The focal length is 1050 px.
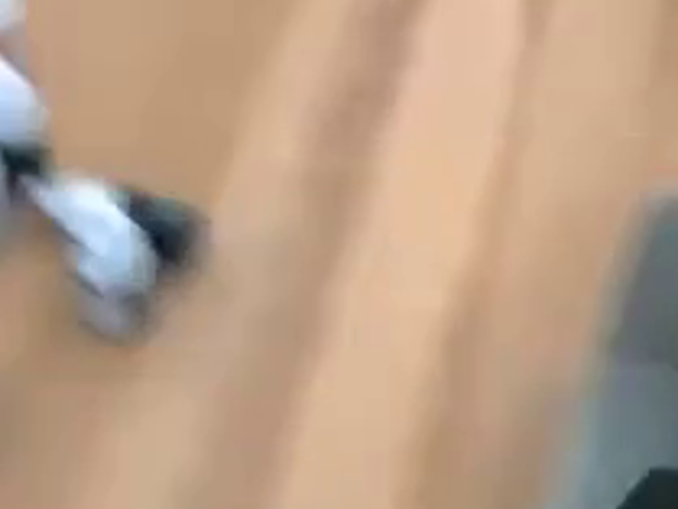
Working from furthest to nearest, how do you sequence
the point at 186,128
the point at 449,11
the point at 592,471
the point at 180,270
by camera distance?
the point at 449,11 > the point at 186,128 > the point at 180,270 > the point at 592,471

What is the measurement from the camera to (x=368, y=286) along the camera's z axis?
1.131ft

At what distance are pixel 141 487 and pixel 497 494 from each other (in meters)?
0.10

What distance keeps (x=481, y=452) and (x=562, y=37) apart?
0.19 meters

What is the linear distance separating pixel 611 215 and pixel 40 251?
0.614 ft

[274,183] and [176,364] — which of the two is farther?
[274,183]

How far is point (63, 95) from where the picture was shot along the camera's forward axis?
0.37 metres

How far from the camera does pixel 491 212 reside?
1.210ft

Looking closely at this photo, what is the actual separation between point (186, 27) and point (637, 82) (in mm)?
172

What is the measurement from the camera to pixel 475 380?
12.98 inches

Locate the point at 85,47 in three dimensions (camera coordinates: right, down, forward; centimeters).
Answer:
(-8.0, -6.9, 38.5)

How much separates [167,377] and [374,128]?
0.12 m

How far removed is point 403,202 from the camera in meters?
0.36

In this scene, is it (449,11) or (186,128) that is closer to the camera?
(186,128)

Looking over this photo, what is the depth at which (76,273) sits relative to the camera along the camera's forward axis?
1.008 ft

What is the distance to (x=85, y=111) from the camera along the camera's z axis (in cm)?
37.0

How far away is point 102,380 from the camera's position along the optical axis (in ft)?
1.04

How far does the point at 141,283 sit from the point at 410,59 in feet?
0.48

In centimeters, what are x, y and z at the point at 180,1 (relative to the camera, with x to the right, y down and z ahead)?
(-5.3, -8.9, 40.3)

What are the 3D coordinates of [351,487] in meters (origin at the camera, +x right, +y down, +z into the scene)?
(0.005, 0.067, 0.305)

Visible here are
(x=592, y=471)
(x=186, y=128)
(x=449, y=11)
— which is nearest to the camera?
(x=592, y=471)

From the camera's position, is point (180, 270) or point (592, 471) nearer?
point (592, 471)

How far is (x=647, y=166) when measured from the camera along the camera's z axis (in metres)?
0.39
